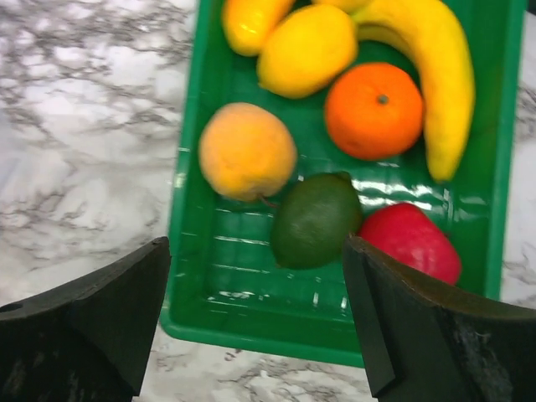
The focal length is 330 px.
### Jaw opening for the peach-coloured fruit at 246,151? Answer in a sentence.
For the peach-coloured fruit at 246,151, the width is 0.077m.

### Tell me the distance from the viewpoint to the lemon at 306,48. Answer in a sentence.
In camera coordinates, the lemon at 306,48 has a depth of 0.249m.

### Estimate the distance from the camera to the banana at 428,68. Answer in a sentence.
In camera coordinates, the banana at 428,68 has a depth of 0.238m.

### need distance the banana at 428,68 to the green tray at 252,327
Answer in a sentence.
The 3D distance between the banana at 428,68 and the green tray at 252,327 comes to 0.239m.

